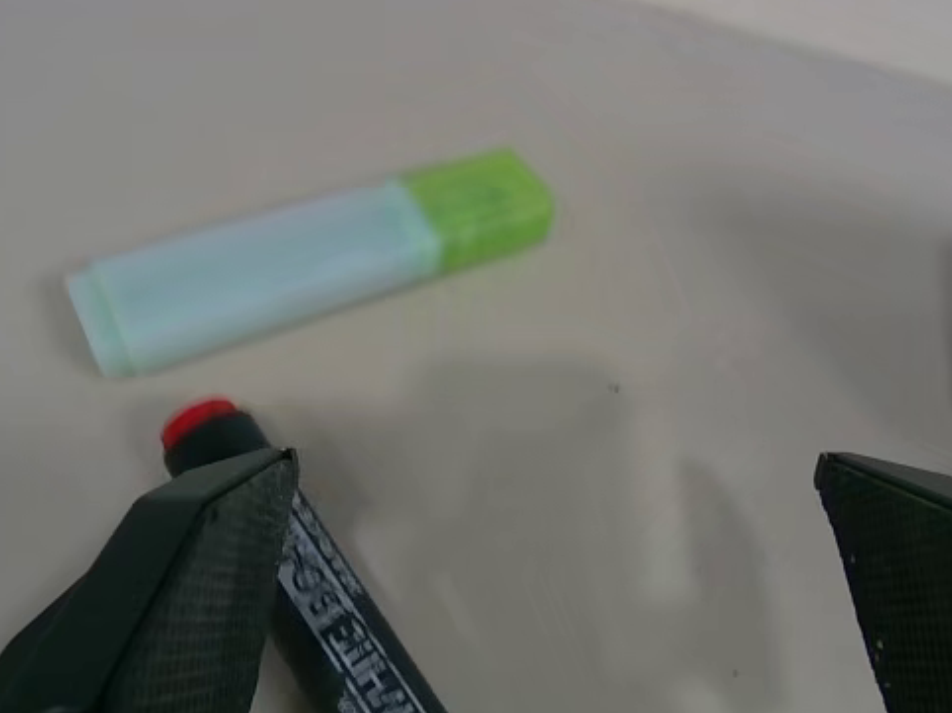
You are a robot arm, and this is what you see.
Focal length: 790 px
From the image, estimate how long the green highlighter really is. Roughly is fine. -> roughly 12 cm
depth of the green highlighter
Roughly is fine. -> roughly 17 cm
